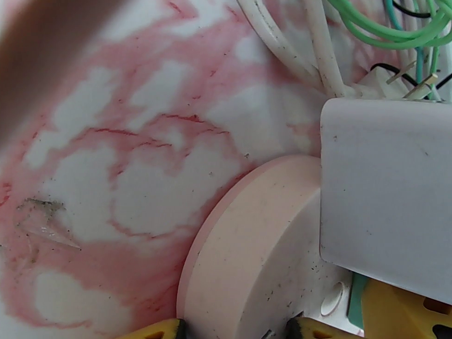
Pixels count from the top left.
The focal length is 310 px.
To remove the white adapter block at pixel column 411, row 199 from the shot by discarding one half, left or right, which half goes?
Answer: Right.
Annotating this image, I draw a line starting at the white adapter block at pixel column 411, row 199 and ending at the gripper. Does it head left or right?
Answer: Left.
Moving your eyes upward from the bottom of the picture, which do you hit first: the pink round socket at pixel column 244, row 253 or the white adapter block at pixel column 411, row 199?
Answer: The pink round socket.
